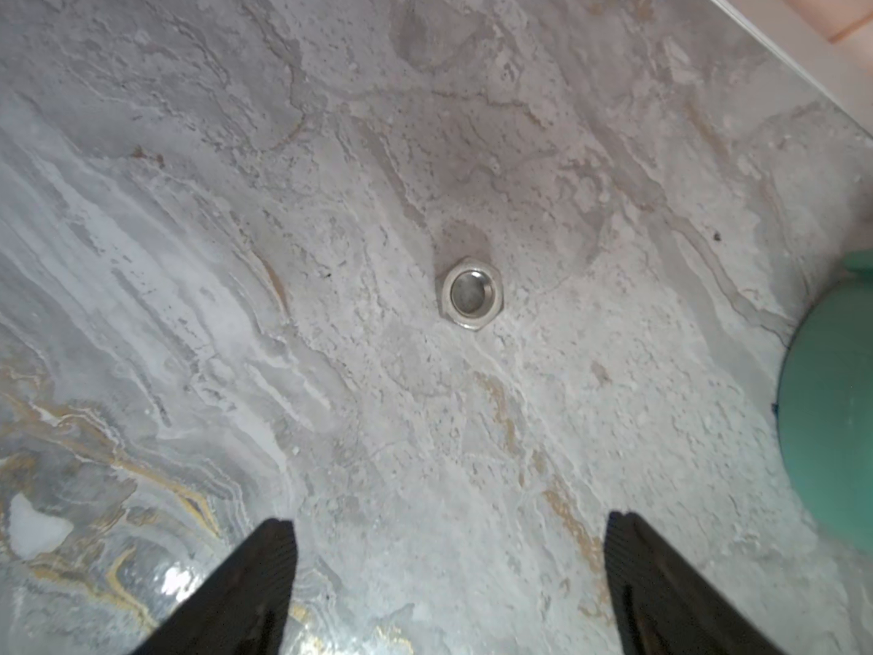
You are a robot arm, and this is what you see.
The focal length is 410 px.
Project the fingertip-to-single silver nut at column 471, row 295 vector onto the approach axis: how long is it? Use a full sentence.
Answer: The axial distance from the jaws to the single silver nut at column 471, row 295 is 8.3cm.
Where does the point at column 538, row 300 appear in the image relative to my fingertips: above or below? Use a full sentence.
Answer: The point at column 538, row 300 appears above the fingertips in the image.
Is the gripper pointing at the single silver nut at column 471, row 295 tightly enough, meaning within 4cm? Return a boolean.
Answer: true
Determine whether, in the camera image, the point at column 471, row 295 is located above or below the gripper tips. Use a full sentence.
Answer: In the camera image, the point at column 471, row 295 is above the gripper tips.
